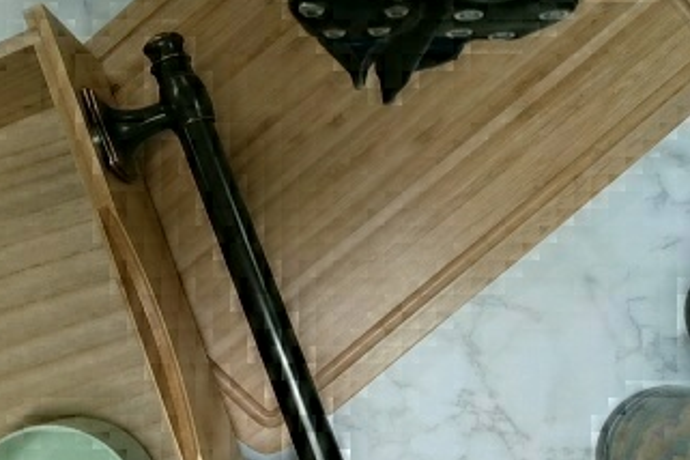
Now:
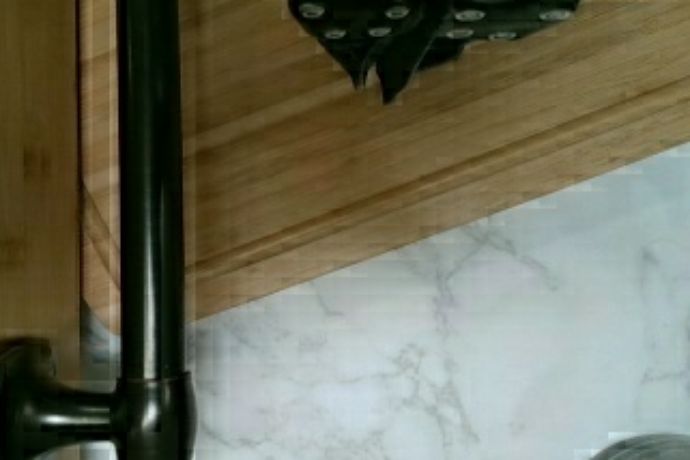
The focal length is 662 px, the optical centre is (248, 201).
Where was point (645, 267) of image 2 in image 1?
[590, 286]
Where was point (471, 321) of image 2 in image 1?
[496, 359]
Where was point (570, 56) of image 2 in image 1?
[494, 171]
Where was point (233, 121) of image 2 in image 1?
[294, 280]
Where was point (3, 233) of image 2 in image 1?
[201, 416]
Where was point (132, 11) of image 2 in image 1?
[234, 251]
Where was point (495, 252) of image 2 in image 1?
[494, 309]
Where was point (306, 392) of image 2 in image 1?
[406, 446]
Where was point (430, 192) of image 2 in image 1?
[439, 285]
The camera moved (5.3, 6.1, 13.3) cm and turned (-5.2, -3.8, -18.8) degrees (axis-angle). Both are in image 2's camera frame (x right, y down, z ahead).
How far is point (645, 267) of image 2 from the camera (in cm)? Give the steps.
Same point in image 1: (590, 286)
Lens distortion: small
Corrected for the turn = (590, 286) rotated by (5.2, 3.8, 18.8) degrees = (604, 343)
Parallax in y = 343 − 267 = 76 px
Pixels from centre = 343 − 201 = 142 px
Depth = (focal length × move down − pixels from centre × move ahead) / parallax = (662 × 6.1 − 142 × 13.3) / 76 = (4038.2 − 1888.6) / 76 = 2149.6 / 76 = 28.3 cm
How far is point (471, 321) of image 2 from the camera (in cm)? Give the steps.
Same point in image 1: (496, 359)
Lens distortion: small
Corrected for the turn = (496, 359) rotated by (5.2, 3.8, 18.8) degrees = (485, 379)
Parallax in y = 379 − 321 = 58 px
Pixels from centre = 379 − 201 = 178 px
Depth = (focal length × move down − pixels from centre × move ahead) / parallax = (662 × 6.1 − 178 × 13.3) / 58 = (4038.2 − 2367.4) / 58 = 1670.8 / 58 = 28.8 cm
